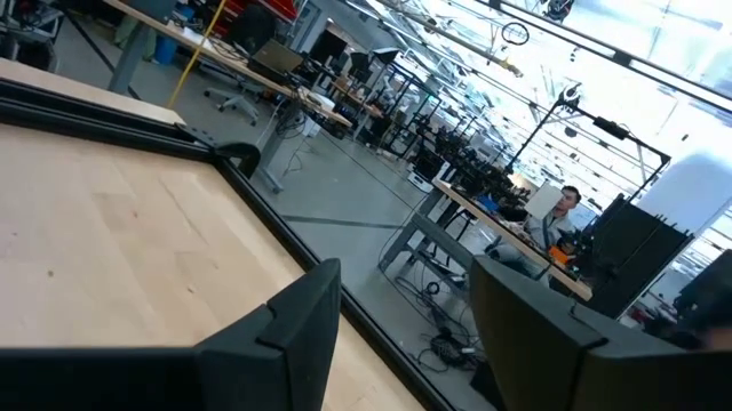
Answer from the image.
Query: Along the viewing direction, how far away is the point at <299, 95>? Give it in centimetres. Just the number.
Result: 266.4
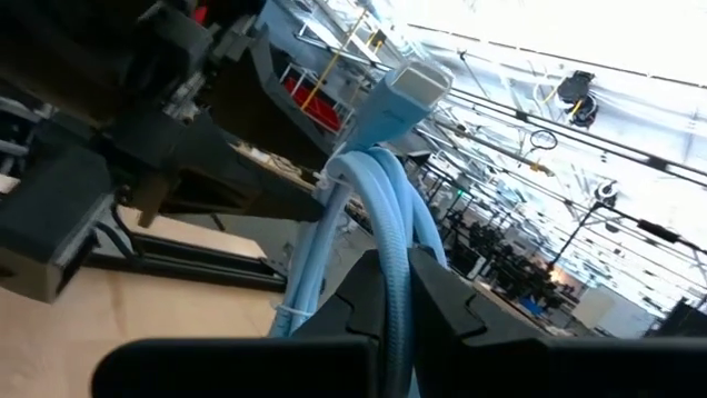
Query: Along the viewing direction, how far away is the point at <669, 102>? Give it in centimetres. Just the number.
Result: 342.5
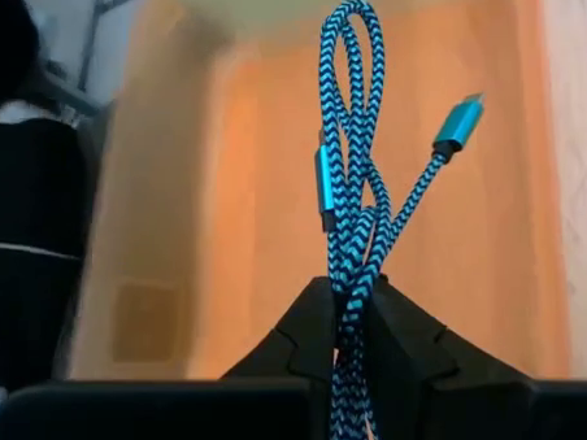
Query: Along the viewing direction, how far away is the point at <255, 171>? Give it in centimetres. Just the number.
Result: 24.2
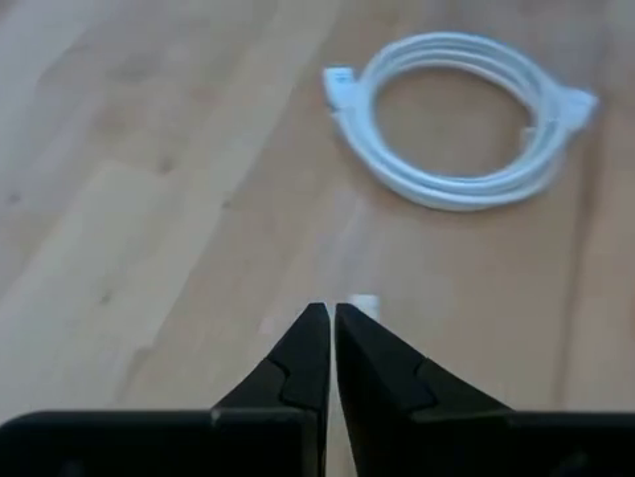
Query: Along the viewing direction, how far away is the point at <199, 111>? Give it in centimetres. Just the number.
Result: 29.1
